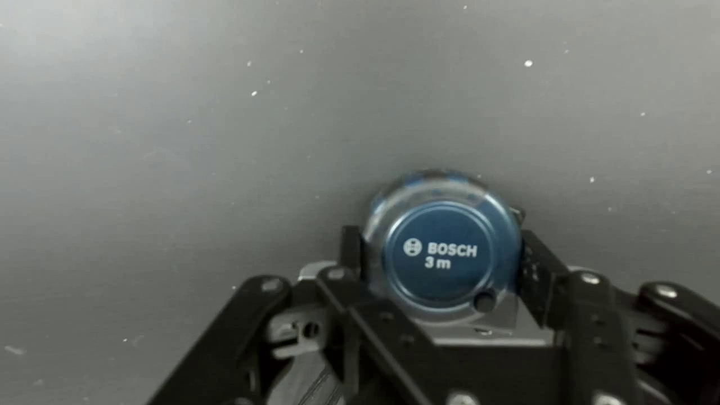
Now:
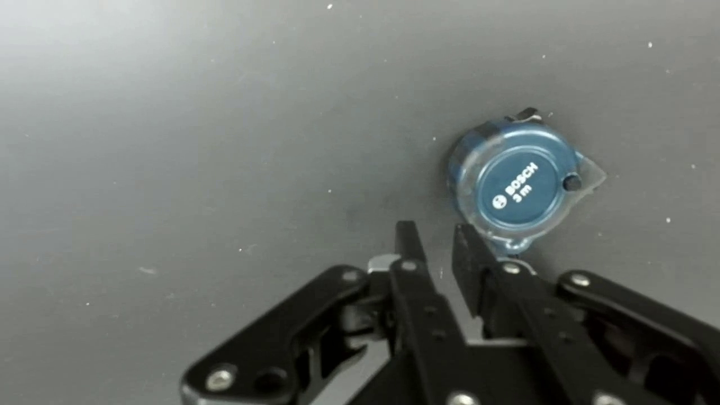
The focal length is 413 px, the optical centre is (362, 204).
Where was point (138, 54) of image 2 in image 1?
[34, 113]
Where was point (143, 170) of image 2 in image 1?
[25, 237]
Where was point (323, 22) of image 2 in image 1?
[244, 108]
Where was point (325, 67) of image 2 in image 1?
[242, 155]
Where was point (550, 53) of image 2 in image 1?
[486, 172]
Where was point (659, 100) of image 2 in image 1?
[600, 237]
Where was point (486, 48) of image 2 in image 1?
[418, 158]
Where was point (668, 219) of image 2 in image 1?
hidden
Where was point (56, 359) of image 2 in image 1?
out of view
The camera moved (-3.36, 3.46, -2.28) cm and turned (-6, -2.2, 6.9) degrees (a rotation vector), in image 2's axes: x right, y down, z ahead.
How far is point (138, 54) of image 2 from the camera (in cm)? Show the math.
In image 1: (34, 113)
Lens distortion: small
With the camera's turn undone = (34, 113) rotated by (6, 2.2, -6.9) degrees = (41, 109)
Shift in x = 41 - 138 = -97 px
Pixels from centre = 41 - 362 = -321 px
Depth = (focal length · move right - pixels from centre · move ahead) / shift = (413 · (-3.36) - (-321) · (-2.28)) / (-97) = (-1387.68 - 731.88) / (-97) = -2119.56 / (-97) = 21.9 cm
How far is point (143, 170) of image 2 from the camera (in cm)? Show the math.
In image 1: (25, 237)
Lens distortion: small
With the camera's turn undone = (25, 237) rotated by (6, 2.2, -6.9) degrees = (57, 231)
Shift in x = 57 - 143 = -86 px
Pixels from centre = 57 - 362 = -305 px
Depth = (focal length · move right - pixels from centre · move ahead) / shift = (413 · (-3.36) - (-305) · (-2.28)) / (-86) = (-1387.68 - 695.4) / (-86) = -2083.08 / (-86) = 24.2 cm
